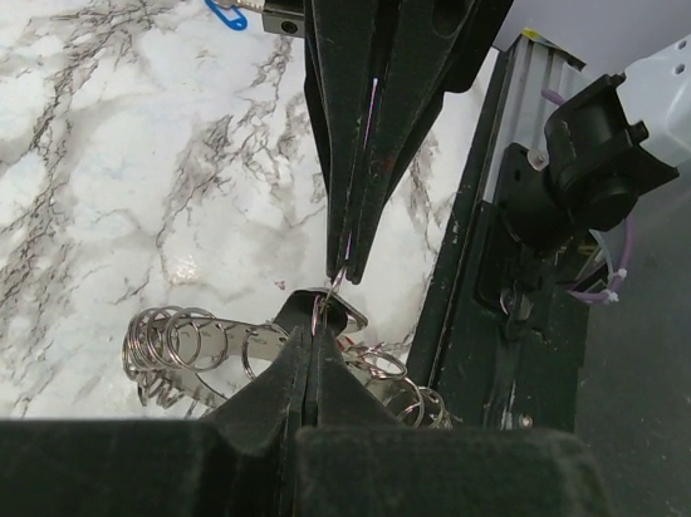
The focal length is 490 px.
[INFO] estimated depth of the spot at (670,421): 43.0 centimetres.
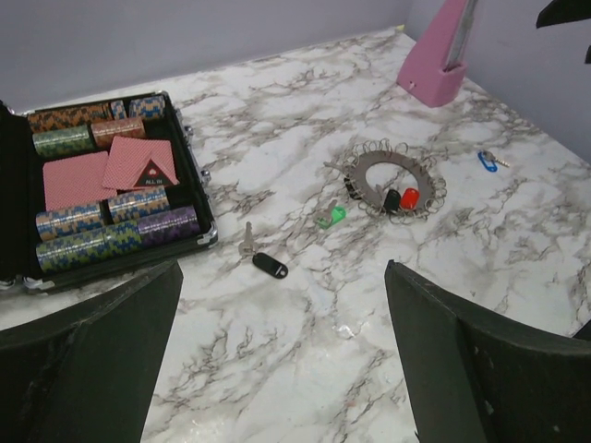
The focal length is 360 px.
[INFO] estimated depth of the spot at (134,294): 10.7 centimetres.
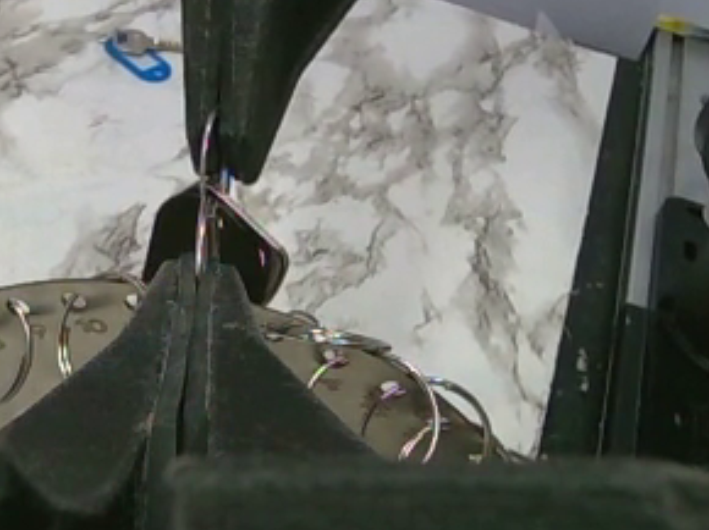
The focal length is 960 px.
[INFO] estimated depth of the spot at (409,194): 51.2 centimetres.
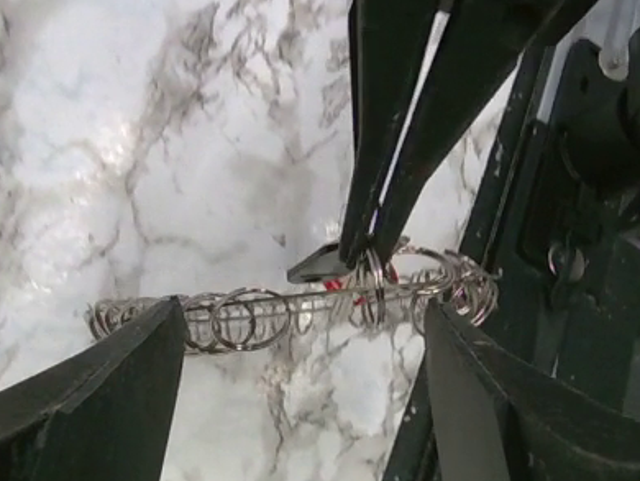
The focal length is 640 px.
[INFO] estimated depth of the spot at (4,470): 6.6 centimetres.
